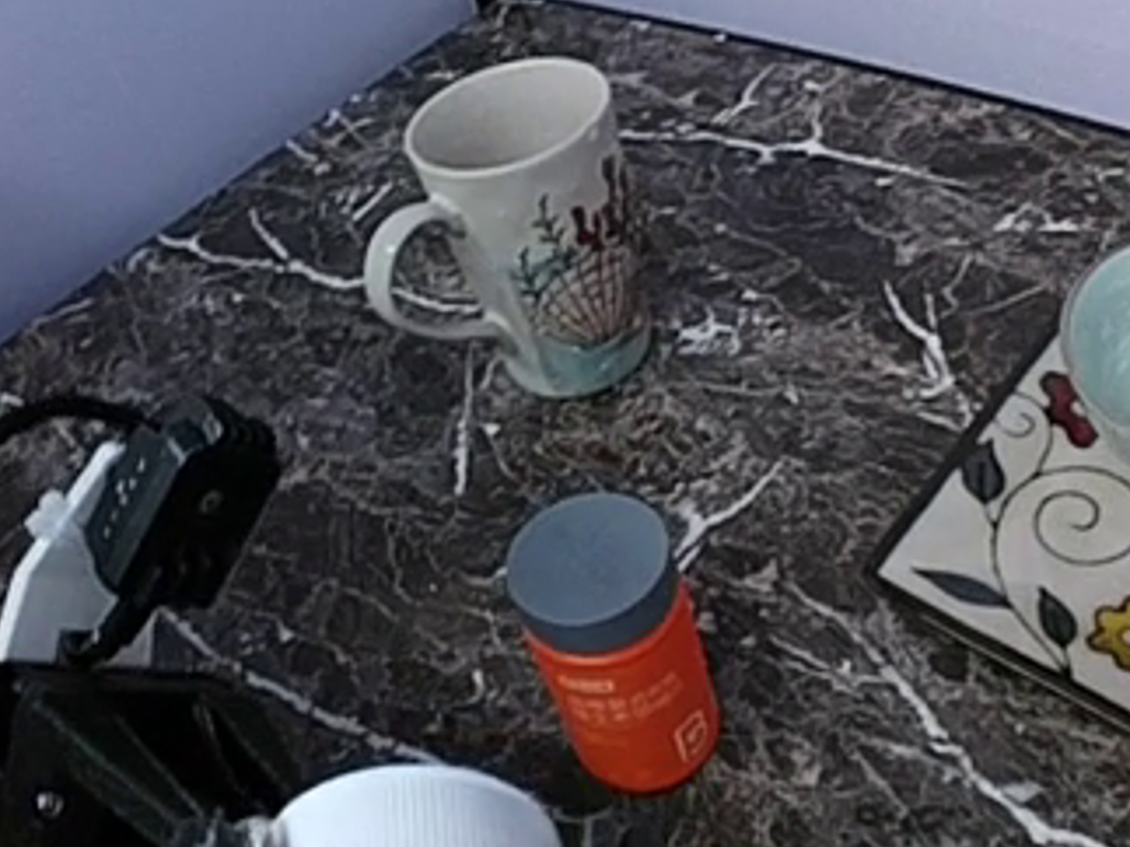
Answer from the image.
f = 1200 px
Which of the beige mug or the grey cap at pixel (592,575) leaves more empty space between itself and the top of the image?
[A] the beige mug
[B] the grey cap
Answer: B
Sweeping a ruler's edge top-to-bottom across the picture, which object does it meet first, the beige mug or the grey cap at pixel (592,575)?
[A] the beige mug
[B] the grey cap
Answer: A
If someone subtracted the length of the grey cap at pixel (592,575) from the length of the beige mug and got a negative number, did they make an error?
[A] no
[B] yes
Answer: B
